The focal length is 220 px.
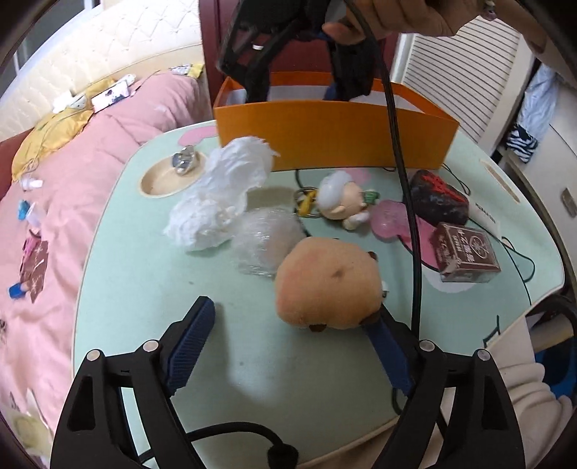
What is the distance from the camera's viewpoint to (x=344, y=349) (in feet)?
0.35

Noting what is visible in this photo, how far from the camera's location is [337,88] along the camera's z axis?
0.526 feet

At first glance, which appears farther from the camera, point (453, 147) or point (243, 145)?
point (453, 147)

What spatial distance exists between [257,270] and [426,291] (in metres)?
0.11

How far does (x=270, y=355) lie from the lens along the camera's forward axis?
0.10 m

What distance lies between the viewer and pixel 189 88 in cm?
52.8

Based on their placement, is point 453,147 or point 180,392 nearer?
point 180,392

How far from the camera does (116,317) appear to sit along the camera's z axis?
111 mm

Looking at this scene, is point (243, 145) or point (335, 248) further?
point (243, 145)

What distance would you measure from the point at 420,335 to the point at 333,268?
77 millimetres

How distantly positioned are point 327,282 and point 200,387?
0.09m

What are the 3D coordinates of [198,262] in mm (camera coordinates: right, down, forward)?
(-58, 14, 138)

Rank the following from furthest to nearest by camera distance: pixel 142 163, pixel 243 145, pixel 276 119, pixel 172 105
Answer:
pixel 172 105 → pixel 142 163 → pixel 276 119 → pixel 243 145

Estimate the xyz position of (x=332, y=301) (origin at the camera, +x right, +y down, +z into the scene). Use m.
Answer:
(0.019, 0.024, 0.088)

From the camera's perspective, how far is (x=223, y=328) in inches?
4.46

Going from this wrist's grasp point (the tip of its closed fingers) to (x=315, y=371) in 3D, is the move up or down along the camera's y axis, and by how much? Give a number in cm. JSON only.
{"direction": "down", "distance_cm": 3.2}

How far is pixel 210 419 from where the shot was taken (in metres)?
0.08

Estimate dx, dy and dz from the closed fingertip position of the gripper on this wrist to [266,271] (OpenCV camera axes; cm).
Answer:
(-1.2, -1.7, 0.0)

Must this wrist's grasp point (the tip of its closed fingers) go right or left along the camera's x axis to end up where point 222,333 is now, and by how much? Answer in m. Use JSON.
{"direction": "left", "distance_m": 0.035}

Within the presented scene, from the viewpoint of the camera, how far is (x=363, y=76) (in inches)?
5.96

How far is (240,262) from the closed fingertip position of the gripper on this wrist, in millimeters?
35

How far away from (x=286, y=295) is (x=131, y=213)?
0.555ft

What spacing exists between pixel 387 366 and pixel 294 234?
87 mm

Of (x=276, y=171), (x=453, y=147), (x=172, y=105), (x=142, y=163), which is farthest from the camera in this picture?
(x=172, y=105)

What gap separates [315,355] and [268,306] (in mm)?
38

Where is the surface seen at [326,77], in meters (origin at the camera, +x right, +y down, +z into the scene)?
(0.051, -0.209, 0.222)

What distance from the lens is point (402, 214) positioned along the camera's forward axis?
5.72 inches
